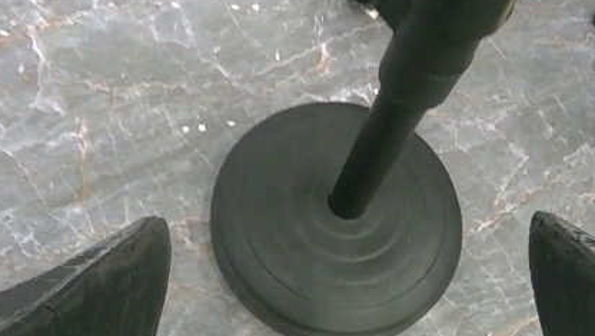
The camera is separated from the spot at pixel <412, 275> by 26.0 cm.
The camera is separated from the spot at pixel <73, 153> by 27.7 cm.
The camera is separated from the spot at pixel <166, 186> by 27.7 cm.
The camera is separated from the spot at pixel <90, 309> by 10.8 cm.
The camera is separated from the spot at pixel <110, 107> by 28.9 cm.
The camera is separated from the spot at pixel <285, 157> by 27.0 cm.
